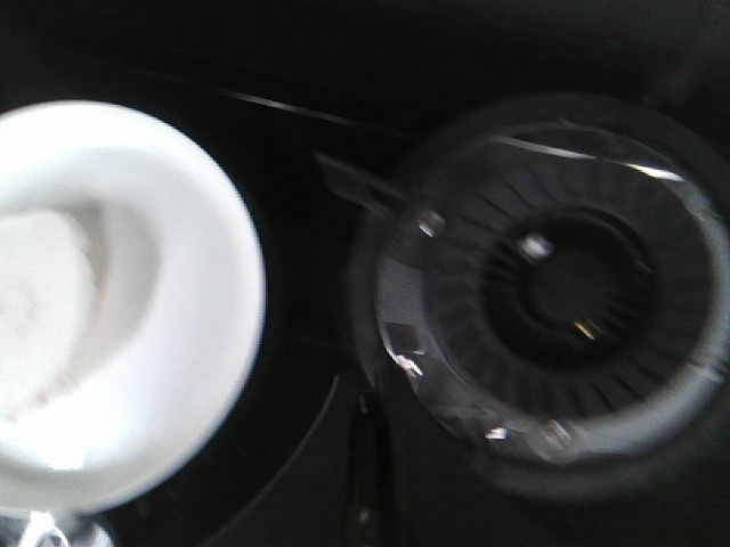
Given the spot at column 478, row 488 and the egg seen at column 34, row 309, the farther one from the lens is the egg seen at column 34, row 309.
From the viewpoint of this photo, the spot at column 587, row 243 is 22.8 cm away.
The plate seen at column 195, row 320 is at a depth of 26.1 cm.
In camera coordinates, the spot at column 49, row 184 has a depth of 27.0 cm.
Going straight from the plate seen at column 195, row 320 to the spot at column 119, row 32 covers 15.4 cm.
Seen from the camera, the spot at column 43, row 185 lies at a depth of 27.0 cm.
